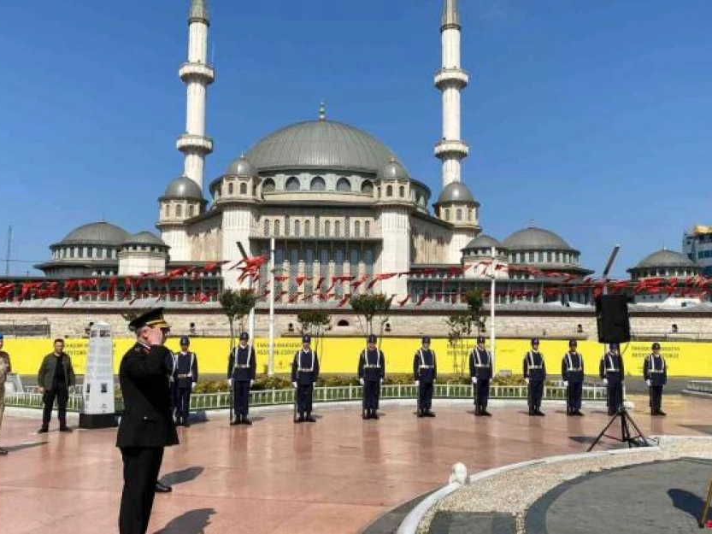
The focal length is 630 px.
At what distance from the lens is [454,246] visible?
239ft

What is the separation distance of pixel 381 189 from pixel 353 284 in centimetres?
1209

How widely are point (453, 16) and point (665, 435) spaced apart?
62.8 m

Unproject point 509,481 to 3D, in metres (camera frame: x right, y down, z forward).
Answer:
(1.93, 2.68, 7.76)

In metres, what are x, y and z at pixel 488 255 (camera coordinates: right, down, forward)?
(13.59, -1.23, 63.66)

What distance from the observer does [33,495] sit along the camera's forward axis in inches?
298

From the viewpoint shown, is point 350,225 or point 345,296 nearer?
point 345,296

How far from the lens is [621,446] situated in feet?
36.3

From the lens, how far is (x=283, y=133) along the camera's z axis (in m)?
78.5

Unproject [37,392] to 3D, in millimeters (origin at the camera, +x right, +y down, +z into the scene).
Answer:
(-8526, 3365, 17102)

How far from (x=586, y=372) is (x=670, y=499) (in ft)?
86.2

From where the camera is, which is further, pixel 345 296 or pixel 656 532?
pixel 345 296

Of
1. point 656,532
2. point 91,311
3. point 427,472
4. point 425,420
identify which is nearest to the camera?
point 656,532

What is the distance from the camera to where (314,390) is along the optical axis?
1810cm

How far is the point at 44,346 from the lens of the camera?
30366 mm

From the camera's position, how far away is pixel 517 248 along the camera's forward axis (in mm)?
78034

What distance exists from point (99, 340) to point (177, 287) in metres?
49.1

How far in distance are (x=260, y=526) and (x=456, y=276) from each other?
58107 mm

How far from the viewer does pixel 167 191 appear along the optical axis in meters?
72.1

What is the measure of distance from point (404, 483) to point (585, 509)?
104 inches

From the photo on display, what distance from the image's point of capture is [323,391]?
18127mm

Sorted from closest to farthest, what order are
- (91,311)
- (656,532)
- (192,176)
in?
(656,532) < (91,311) < (192,176)

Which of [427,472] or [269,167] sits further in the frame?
[269,167]
